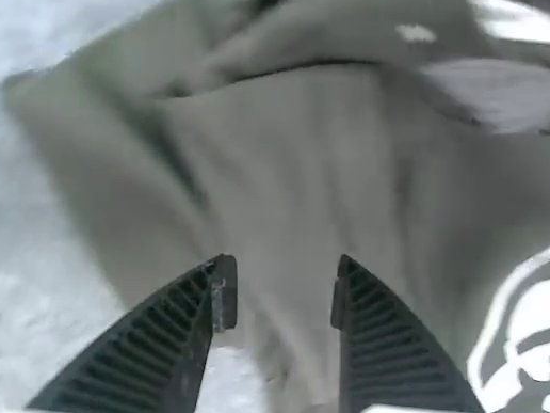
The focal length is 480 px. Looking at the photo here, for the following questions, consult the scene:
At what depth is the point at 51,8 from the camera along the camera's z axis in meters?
0.141

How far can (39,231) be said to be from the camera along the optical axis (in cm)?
17.6

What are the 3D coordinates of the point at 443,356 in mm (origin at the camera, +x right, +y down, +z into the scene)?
(32, 29, 93)

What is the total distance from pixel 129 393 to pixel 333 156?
9.5 centimetres

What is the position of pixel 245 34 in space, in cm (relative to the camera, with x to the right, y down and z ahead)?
(-0.8, -4.8, 13.3)

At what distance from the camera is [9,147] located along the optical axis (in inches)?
6.33

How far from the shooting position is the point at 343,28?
0.392 feet

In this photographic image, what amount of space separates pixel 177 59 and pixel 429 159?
86 millimetres

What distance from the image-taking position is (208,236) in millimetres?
176

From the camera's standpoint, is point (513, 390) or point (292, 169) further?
point (513, 390)

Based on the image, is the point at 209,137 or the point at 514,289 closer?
the point at 209,137

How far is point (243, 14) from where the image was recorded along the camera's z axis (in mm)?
138

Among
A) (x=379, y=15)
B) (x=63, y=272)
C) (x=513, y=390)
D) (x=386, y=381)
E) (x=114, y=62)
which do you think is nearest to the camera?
(x=386, y=381)

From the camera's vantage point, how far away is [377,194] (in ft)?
0.527

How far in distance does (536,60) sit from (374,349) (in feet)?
0.256

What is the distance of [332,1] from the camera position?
118 millimetres

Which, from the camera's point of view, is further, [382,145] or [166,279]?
[166,279]

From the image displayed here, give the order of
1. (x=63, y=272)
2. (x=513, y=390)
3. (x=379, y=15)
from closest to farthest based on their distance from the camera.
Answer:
(x=379, y=15)
(x=63, y=272)
(x=513, y=390)

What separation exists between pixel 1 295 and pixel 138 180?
3.04 inches

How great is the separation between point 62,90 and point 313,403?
6.48 inches

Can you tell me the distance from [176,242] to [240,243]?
2.4 cm

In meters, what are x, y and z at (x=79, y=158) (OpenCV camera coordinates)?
(-0.066, -0.016, 0.163)

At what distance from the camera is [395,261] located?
177mm
